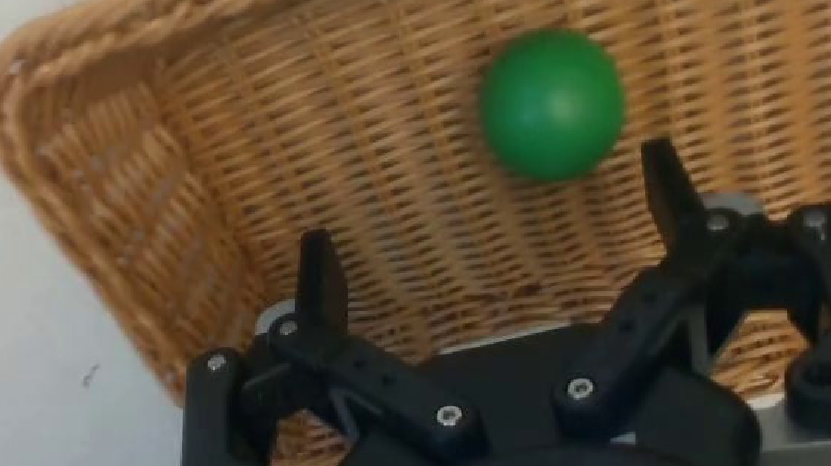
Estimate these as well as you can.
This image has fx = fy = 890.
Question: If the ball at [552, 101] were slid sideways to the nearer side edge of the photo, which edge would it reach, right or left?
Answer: right

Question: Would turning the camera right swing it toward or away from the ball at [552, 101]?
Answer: toward

